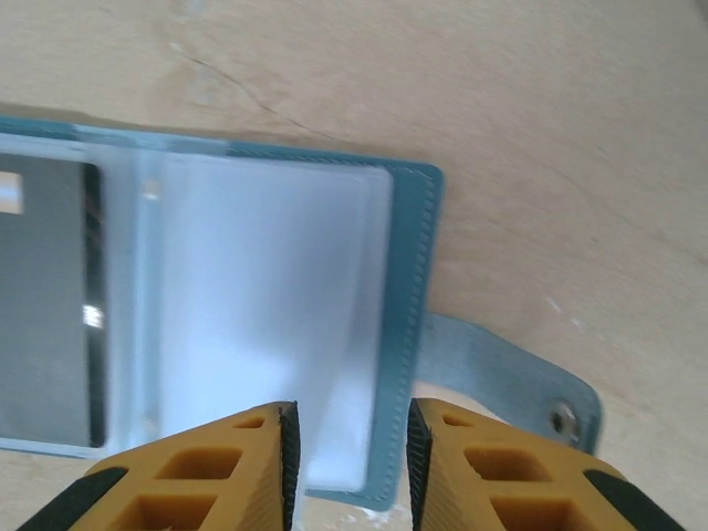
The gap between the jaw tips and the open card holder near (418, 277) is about 0.05 meters.
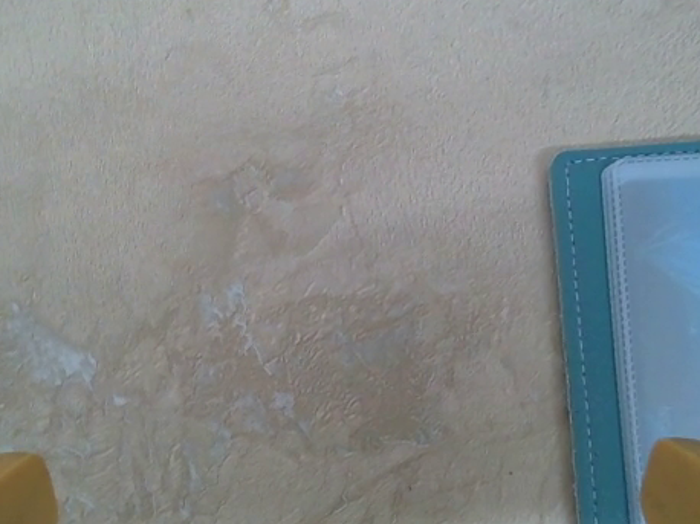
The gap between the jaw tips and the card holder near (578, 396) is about 0.08 meters.
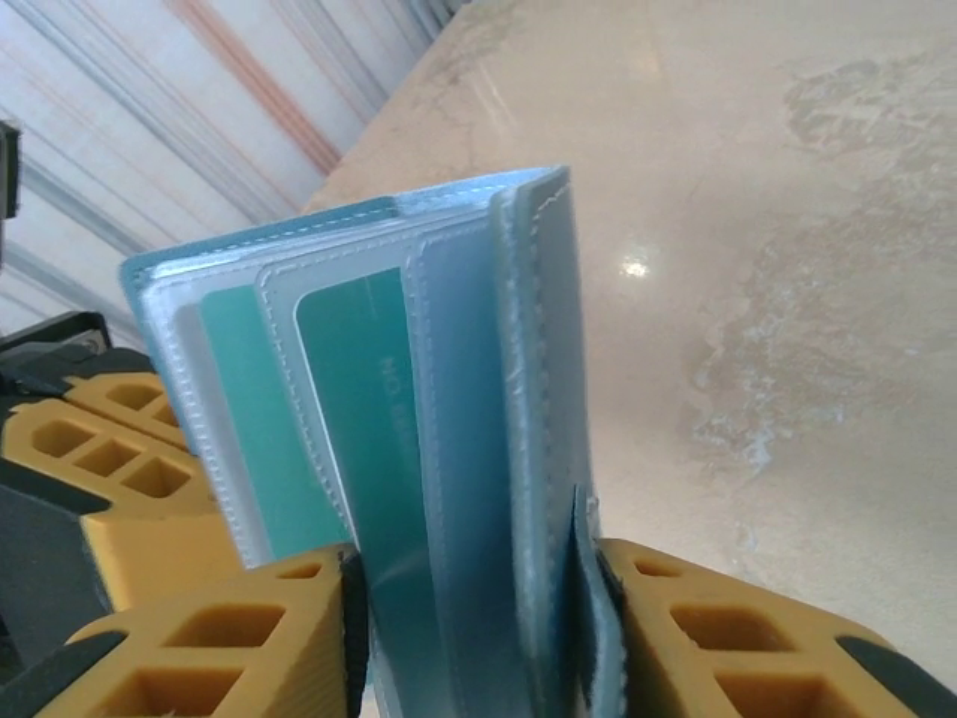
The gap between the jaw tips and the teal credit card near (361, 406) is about 0.03 meters.
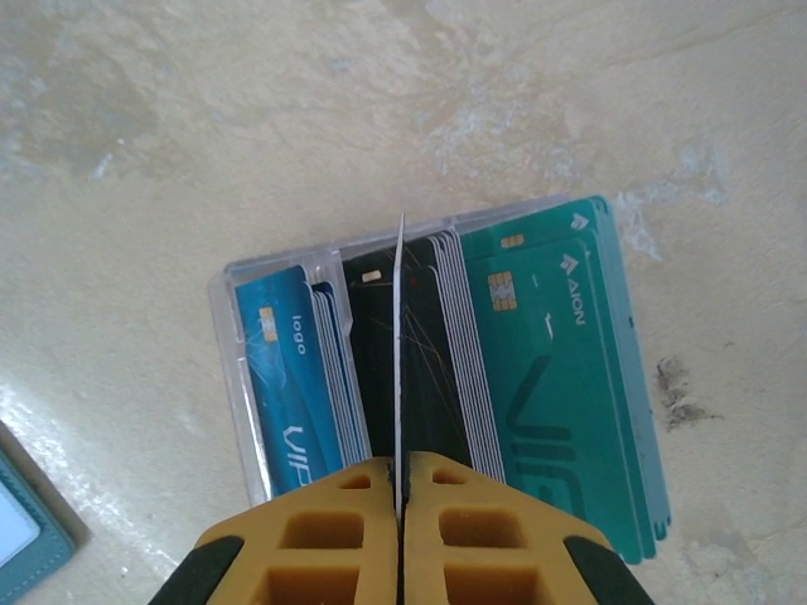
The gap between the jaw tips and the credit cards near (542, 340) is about 0.06 meters.
